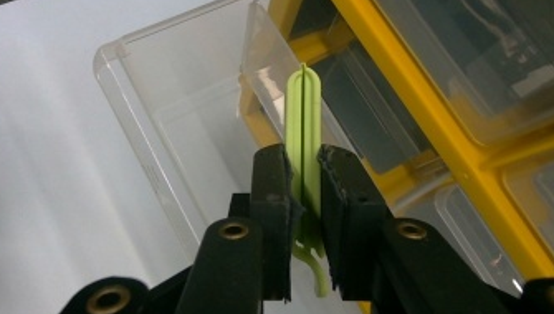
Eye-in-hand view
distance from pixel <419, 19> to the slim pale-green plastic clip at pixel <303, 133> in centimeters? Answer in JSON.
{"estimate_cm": 9.1}
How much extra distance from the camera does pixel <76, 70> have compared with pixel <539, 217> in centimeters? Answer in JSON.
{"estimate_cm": 20.5}
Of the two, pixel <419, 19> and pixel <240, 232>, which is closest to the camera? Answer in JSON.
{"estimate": "pixel <240, 232>"}
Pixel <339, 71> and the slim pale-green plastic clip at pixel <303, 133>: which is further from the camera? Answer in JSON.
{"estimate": "pixel <339, 71>"}
